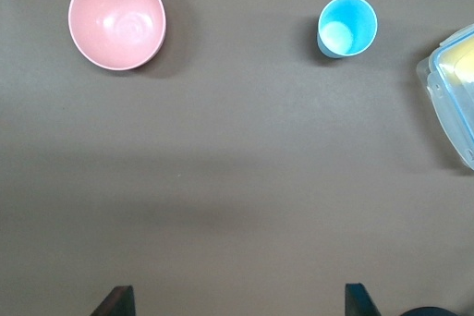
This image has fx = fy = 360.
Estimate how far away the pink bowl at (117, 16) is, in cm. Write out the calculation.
Real size: about 13.4 cm
Opposite edges: (68, 19), (165, 19)
Size in pixels = 165 - 68 = 97 px
Distance from the camera = focal length * real size / size in pixels = 360 * 13.4 / 97 = 49.7 cm
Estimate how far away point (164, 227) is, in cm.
57.3
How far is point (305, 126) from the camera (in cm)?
55.3
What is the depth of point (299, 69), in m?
0.544
